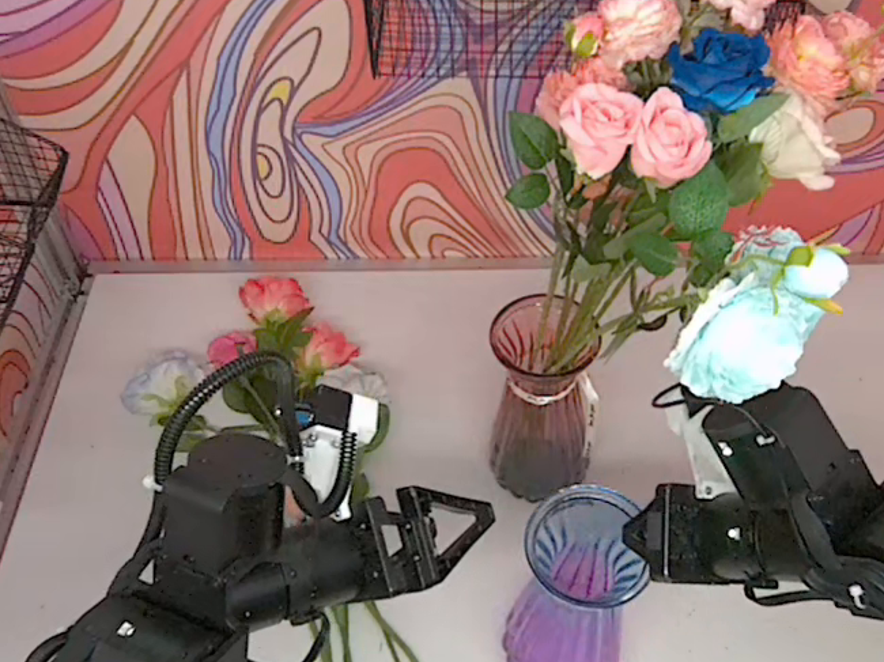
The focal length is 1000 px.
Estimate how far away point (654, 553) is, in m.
0.665
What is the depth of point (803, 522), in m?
0.564
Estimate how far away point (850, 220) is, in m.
1.254
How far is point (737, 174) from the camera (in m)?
0.743
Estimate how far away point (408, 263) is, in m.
1.278
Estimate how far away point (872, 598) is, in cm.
52.9
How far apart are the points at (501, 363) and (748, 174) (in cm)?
26.4
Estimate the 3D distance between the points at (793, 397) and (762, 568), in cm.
12.4
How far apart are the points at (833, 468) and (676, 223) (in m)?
0.177
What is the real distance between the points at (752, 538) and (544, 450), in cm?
34.6
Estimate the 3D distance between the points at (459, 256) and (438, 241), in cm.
3.4
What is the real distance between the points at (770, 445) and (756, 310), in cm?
8.6
